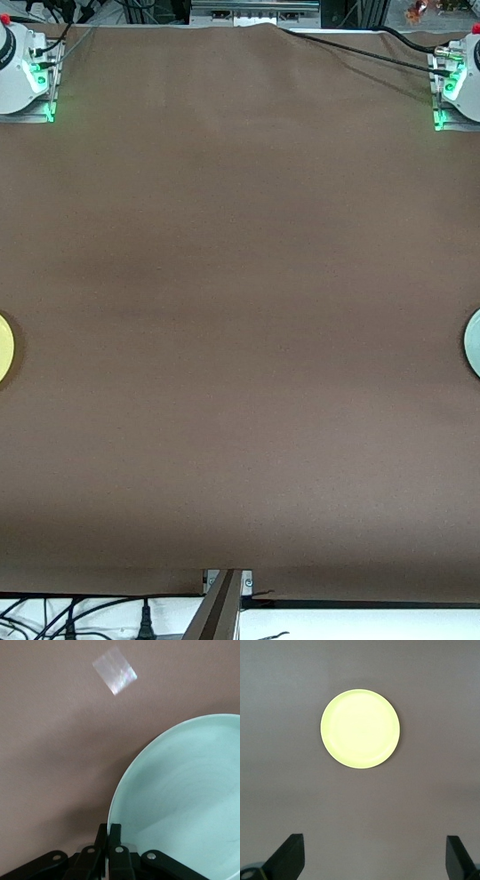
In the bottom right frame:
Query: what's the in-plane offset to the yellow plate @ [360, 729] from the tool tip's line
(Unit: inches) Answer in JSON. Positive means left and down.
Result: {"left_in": 2.6, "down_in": -2.7}
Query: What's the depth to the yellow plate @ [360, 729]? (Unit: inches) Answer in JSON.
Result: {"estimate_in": 22.7}
